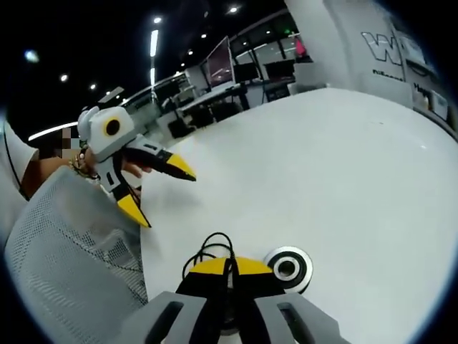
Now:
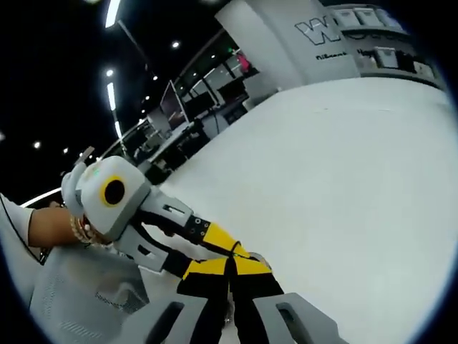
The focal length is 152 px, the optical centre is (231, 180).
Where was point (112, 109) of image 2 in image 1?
[152, 55]
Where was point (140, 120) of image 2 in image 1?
[177, 72]
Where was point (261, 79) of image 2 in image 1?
[312, 69]
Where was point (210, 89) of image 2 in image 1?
[257, 62]
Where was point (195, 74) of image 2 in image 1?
[245, 43]
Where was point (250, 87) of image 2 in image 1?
[299, 73]
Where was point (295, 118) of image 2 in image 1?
[349, 119]
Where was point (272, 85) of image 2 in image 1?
[321, 79]
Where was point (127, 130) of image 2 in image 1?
[161, 79]
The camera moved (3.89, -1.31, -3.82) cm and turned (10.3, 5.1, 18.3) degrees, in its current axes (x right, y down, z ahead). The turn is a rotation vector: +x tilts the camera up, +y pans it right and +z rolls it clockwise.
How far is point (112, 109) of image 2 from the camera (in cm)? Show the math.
In image 1: (152, 55)
Lens distortion: too large to triangulate
Depth by eye ≈ 256.7 cm
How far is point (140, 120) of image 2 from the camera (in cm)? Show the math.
In image 1: (177, 72)
Lens distortion: too large to triangulate
Depth by eye ≈ 383.5 cm
